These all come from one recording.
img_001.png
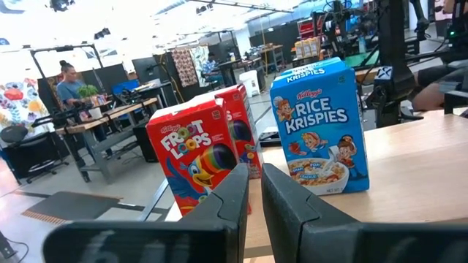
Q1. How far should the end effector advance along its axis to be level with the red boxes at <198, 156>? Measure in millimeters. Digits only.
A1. 106

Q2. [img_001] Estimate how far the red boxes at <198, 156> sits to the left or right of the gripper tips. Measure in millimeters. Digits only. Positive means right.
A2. -45

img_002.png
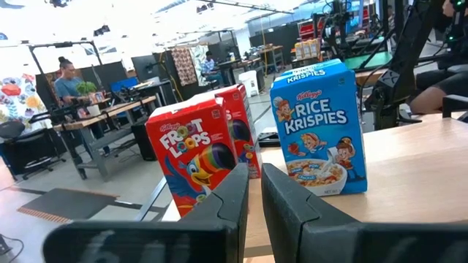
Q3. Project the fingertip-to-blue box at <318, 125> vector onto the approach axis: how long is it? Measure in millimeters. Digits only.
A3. 112

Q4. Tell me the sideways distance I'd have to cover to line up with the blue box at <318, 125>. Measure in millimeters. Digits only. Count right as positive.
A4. 66

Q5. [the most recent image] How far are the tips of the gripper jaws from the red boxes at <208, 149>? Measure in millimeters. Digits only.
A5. 117

